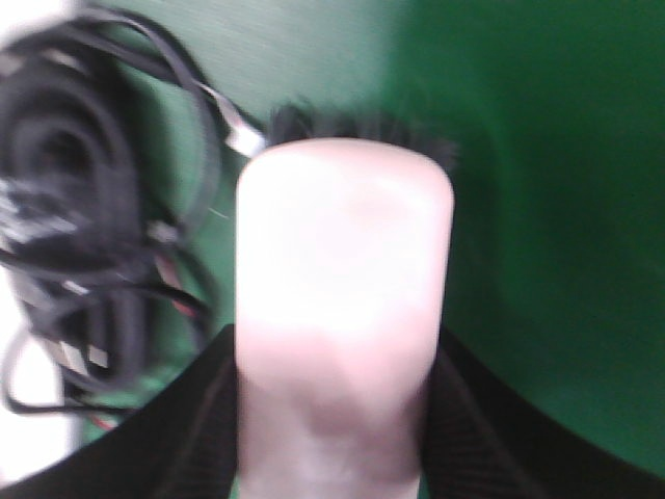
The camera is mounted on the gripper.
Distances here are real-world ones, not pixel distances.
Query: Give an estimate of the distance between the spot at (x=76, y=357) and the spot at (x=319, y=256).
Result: ~11.5 cm
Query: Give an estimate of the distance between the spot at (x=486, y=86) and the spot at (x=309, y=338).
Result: ~8.1 cm
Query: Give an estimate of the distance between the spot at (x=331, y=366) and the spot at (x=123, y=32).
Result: ~10.6 cm
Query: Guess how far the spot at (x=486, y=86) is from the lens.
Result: ~13.1 cm
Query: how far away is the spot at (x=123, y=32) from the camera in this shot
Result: ~13.8 cm
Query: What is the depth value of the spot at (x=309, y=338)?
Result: ~9.3 cm
